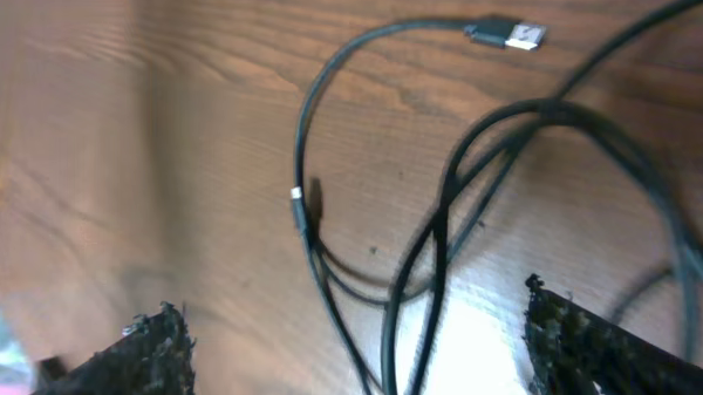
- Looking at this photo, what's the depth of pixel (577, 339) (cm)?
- In this image, the depth of pixel (577, 339) is roughly 7.6 centimetres.
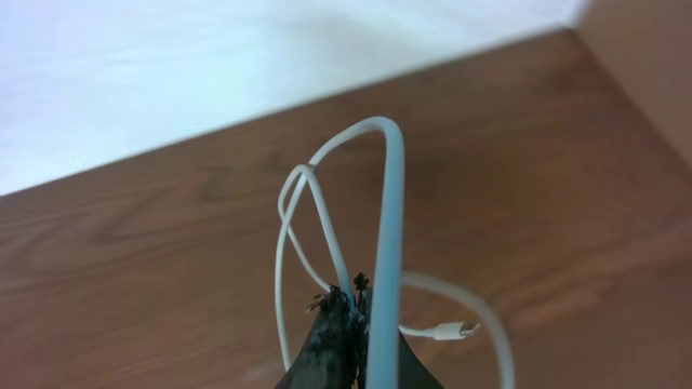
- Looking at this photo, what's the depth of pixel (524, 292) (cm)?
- In this image, the depth of pixel (524, 292) is roughly 36.2 centimetres.
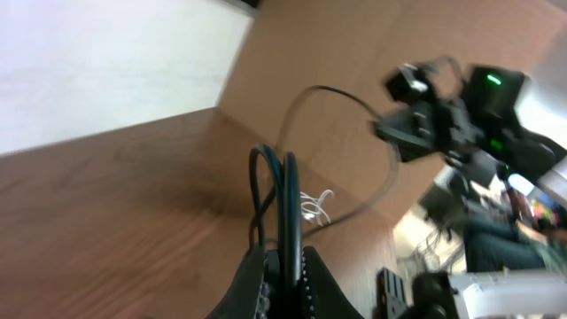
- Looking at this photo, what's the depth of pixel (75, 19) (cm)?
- In this image, the depth of pixel (75, 19) is roughly 46.5 centimetres.
